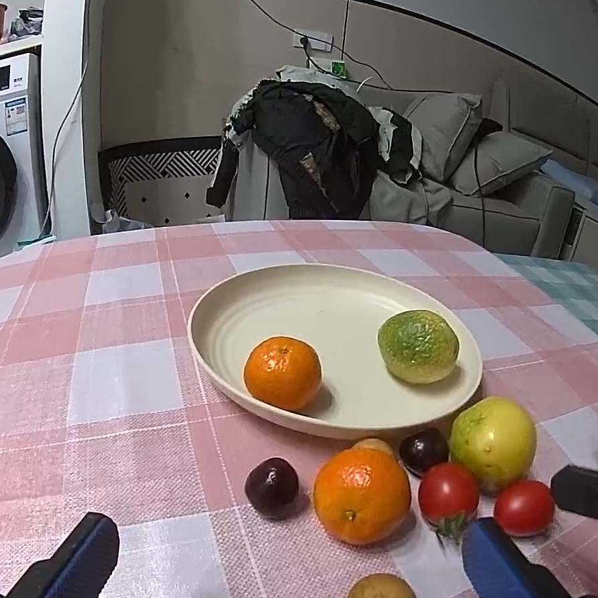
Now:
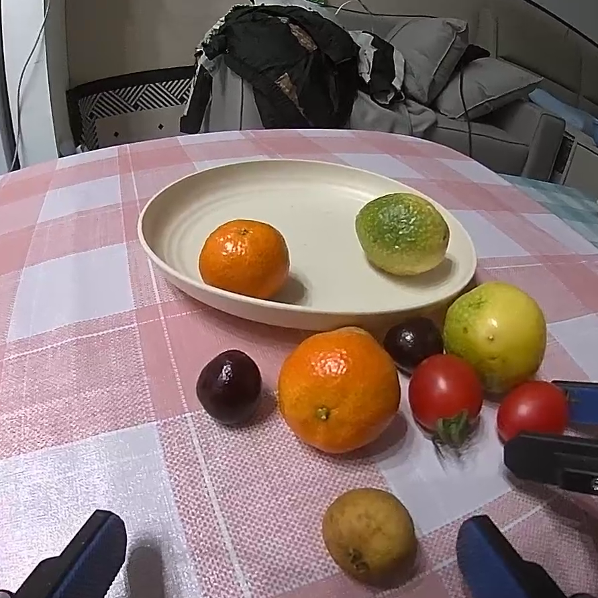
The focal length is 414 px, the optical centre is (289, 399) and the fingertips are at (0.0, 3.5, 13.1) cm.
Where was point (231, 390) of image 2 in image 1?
[274, 491]
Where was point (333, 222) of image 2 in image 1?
[358, 329]
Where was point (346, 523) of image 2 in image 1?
out of view
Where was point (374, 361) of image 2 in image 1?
[391, 476]
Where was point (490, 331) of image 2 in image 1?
[488, 443]
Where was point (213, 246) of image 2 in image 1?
[257, 361]
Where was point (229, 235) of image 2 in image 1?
[272, 353]
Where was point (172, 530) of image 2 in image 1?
out of view
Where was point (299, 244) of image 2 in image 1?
[326, 353]
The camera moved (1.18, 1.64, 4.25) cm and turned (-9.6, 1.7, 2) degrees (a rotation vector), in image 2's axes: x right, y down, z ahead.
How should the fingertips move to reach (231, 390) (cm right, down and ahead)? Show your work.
In image 1: (274, 491)
Lens distortion: small
Without the rotation = (274, 491) rotated by (9.6, -1.7, -2) degrees = (264, 421)
Disparity in x = 264 − 231 = 33 px
Pixels from centre = 264 − 289 = -25 px
Depth = (focal length × move right − pixels from centre × move ahead) ÷ disparity = (414 × 1.18 − (-25) × 4.25) ÷ 33 = (488.52 − (-106.25)) ÷ 33 = 594.77 ÷ 33 = 18.0 cm
Right of the camera = (x − centre x) × depth ÷ focal length = (231 − 289) × 18.0 ÷ 414 = -2.5 cm
Down from the camera = (y − centre y) × depth ÷ focal length = (390 − 399) × 18.0 ÷ 414 = -0.4 cm
Offset = (right, down, depth) − fingertips = (-2.5, -0.4, 18.0) − (0.0, 3.5, 13.1) = (-2.5, -3.9, 4.9) cm
Would closing now pinch that exact spot? no
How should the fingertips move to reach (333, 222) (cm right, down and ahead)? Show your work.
In image 1: (358, 329)
Lens distortion: too large to triangulate
Estimated depth ≈ 30.2 cm
Right of the camera ≈ 3.5 cm
Down from the camera ≈ -13.9 cm
Offset = (right, down, depth) − fingertips = (3.5, -13.9, 30.2) − (0.0, 3.5, 13.1) = (3.5, -17.4, 17.1) cm
Would closing now pinch that exact spot? no
